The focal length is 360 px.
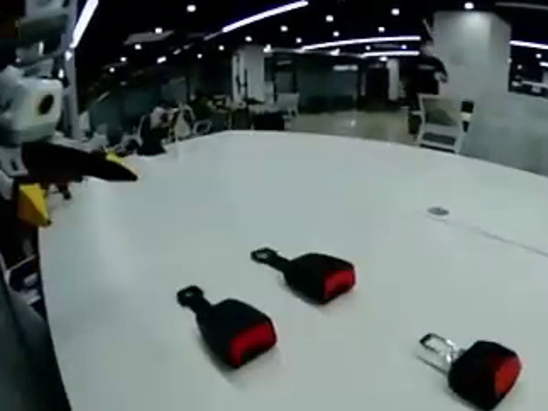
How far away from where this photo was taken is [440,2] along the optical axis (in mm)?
4830

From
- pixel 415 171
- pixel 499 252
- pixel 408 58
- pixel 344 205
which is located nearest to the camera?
pixel 499 252

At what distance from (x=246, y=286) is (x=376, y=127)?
209.70 inches

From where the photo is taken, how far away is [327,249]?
1.539 feet

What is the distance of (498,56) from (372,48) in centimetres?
214.3

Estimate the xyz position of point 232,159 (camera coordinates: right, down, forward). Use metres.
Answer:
(-0.138, -0.152, 1.165)

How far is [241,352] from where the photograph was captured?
0.893 feet

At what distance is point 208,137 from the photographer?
1828 mm

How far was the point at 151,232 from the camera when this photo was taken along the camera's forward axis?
61.0 cm

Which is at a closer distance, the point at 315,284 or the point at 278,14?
the point at 315,284

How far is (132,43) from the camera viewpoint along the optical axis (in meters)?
5.69

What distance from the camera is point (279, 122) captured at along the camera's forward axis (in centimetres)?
549.4

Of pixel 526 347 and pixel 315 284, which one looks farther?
pixel 315 284

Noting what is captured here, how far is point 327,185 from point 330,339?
508 mm

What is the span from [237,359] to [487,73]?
573.5 cm

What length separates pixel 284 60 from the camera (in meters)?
6.11

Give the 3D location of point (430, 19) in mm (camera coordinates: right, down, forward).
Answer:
(2325, -3302, 5050)

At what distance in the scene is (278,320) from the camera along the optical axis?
0.33 metres

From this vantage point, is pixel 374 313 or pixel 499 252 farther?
pixel 499 252

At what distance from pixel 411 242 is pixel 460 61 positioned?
18.332ft

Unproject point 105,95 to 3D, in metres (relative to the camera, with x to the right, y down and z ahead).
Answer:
(-3.071, -2.097, 5.737)

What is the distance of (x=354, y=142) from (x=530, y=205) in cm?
74.3

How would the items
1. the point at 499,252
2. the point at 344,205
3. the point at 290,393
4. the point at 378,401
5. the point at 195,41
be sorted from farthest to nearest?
1. the point at 195,41
2. the point at 344,205
3. the point at 499,252
4. the point at 290,393
5. the point at 378,401
